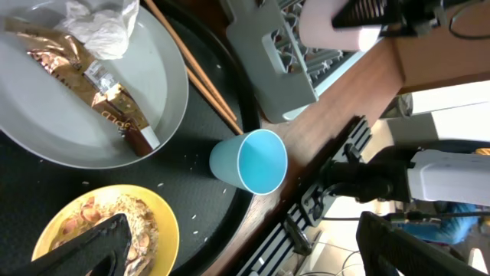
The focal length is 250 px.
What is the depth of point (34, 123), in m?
0.23
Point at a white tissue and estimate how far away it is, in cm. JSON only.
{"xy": [100, 19], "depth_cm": 24.6}
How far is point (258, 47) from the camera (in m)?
0.35
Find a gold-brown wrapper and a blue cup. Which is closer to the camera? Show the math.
Gold-brown wrapper: pixel (85, 73), depth ≈ 24.6 cm
Blue cup: pixel (256, 162), depth ≈ 34.0 cm
Comparison: 24.6 < 34.0
Closer to the camera: gold-brown wrapper
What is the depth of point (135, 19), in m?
0.29
